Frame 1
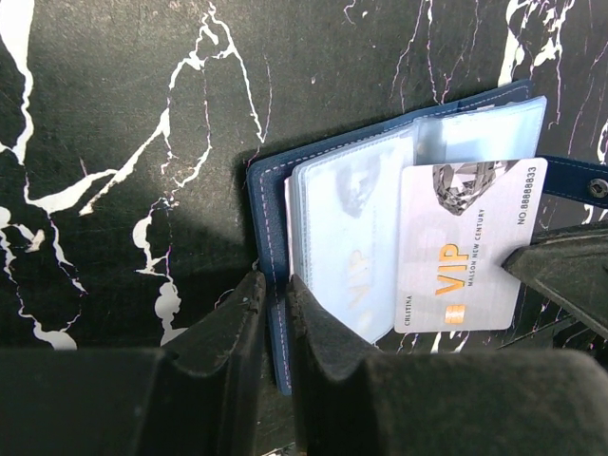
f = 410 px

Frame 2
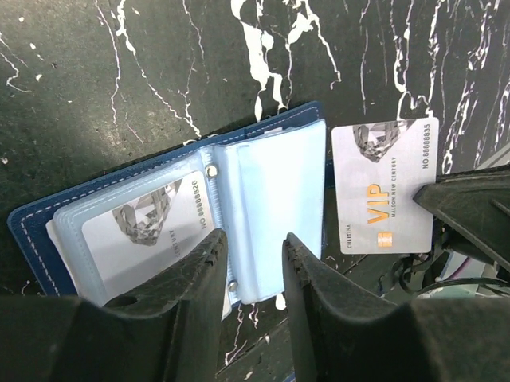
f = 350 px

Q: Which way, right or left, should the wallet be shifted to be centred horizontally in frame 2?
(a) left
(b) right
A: b
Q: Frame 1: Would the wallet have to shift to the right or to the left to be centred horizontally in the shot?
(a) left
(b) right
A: a
